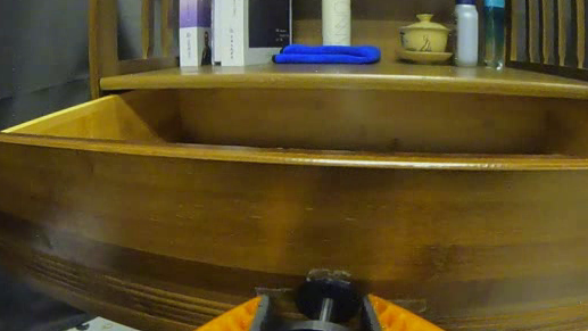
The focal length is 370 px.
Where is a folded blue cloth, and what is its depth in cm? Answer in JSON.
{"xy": [326, 54], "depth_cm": 50.2}
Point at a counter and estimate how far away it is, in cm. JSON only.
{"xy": [543, 81], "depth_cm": 30.1}
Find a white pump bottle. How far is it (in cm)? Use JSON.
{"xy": [336, 1], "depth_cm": 52.3}
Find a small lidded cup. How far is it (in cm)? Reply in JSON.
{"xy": [424, 35], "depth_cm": 49.5}
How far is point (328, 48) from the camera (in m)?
0.503
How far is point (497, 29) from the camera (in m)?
0.499
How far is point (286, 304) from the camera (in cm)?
15.5
